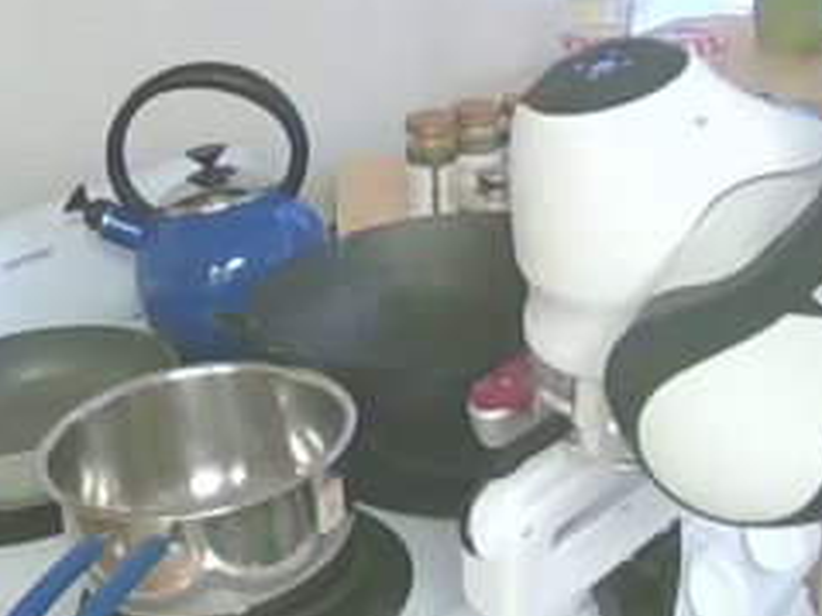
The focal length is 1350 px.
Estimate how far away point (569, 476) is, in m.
0.613
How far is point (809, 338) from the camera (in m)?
0.434
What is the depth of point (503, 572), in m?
0.612
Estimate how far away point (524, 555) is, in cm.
61.0
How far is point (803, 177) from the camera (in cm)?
51.7
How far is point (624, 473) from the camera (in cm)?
64.0
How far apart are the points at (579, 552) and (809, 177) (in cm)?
21.8
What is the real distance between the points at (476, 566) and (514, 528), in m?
0.038
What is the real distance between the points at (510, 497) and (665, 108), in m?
0.191
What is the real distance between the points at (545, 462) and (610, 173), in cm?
15.3
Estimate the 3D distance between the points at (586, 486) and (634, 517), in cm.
5.1
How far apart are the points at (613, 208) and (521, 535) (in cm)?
15.9
